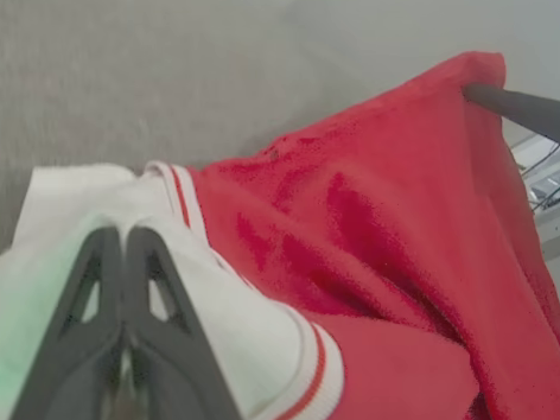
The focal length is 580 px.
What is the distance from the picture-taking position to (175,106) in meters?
0.274

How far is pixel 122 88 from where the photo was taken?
248 mm

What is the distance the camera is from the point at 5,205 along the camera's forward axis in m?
0.174

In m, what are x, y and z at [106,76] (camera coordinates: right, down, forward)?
(-0.075, -0.058, 0.244)

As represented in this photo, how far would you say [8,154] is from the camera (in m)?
0.185

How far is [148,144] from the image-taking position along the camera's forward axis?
0.805 ft

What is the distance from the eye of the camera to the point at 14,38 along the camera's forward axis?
21.2cm

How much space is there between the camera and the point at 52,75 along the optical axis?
0.718ft

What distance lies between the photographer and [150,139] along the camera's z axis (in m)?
0.247

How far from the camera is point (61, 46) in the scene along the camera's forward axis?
0.231 metres
